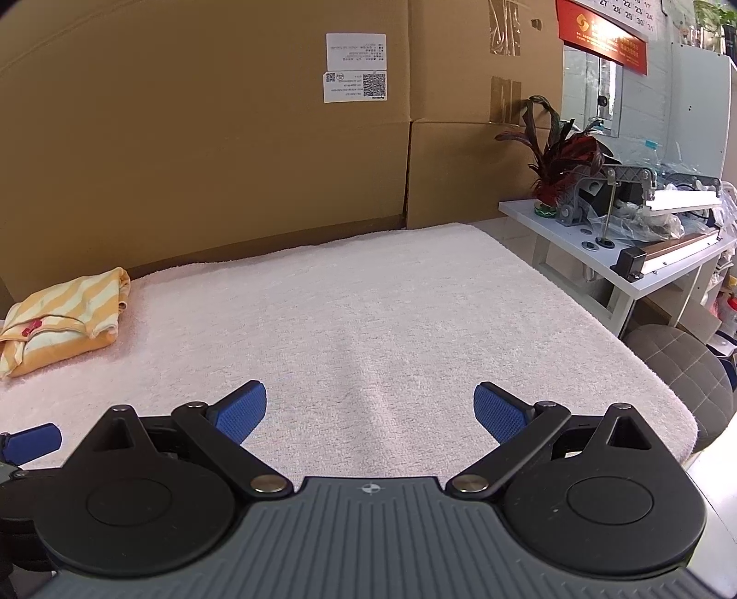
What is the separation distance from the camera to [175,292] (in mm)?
368

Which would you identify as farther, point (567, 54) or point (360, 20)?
point (567, 54)

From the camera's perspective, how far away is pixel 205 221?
1.306 ft

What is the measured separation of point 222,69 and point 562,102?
0.566 m

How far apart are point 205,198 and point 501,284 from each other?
1.191ft

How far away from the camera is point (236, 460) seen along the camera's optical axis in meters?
0.064

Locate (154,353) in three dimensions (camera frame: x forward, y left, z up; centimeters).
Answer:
(28.4, 21.1, -5.3)

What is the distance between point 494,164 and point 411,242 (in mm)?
206

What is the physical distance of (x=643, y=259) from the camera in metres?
0.331

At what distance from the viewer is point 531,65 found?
41.4 cm

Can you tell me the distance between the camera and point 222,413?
95 millimetres

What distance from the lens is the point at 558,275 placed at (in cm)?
55.3

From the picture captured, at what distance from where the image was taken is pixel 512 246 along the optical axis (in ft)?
1.915

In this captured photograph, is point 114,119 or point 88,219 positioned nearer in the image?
point 114,119

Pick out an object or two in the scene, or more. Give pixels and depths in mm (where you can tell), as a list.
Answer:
- window [594,92]
- side table [568,233]: 440 mm

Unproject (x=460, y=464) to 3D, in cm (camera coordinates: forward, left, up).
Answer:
(19.0, -5.5, -10.2)

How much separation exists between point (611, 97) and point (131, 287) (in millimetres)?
952

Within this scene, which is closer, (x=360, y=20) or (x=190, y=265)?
(x=360, y=20)
